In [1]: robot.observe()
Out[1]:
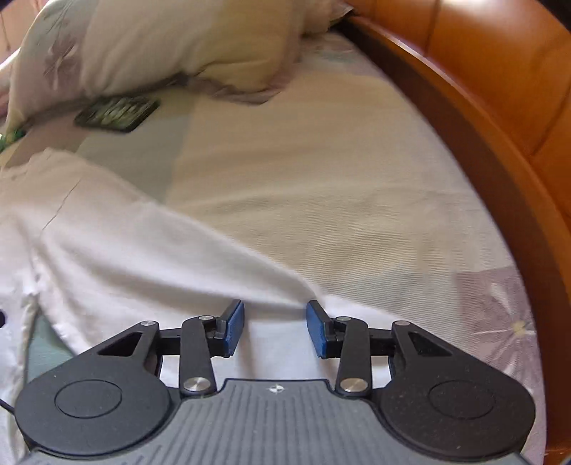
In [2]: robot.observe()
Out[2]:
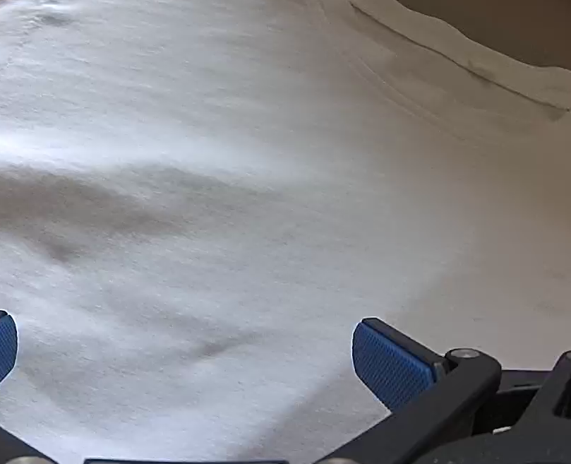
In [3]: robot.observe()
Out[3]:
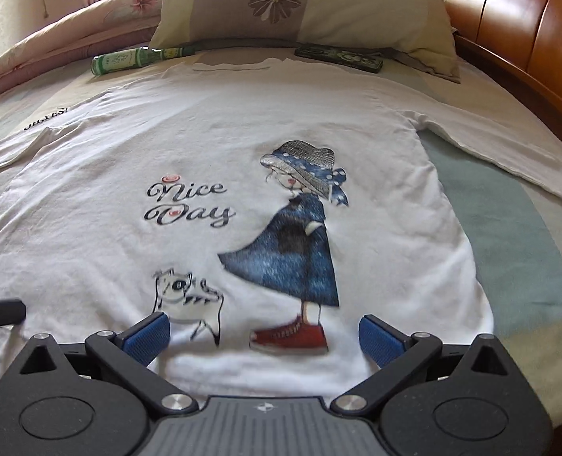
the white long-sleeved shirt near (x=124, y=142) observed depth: 26.7 centimetres
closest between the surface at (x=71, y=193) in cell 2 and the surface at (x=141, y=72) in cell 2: The surface at (x=71, y=193) in cell 2
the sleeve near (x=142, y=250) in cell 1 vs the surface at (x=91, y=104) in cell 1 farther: The surface at (x=91, y=104) in cell 1
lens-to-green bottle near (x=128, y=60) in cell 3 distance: 49.8 centimetres
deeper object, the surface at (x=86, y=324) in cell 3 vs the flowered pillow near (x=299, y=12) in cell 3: The flowered pillow near (x=299, y=12) in cell 3
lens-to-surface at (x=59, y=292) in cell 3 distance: 15.4 centimetres
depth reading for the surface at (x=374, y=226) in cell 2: 20.6 centimetres
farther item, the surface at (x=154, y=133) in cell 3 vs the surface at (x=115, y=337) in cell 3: The surface at (x=154, y=133) in cell 3
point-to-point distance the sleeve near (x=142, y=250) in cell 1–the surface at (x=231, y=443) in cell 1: 17.5 centimetres
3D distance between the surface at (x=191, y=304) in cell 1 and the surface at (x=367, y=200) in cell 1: 15.6 centimetres
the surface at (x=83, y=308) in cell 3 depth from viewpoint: 14.8 centimetres
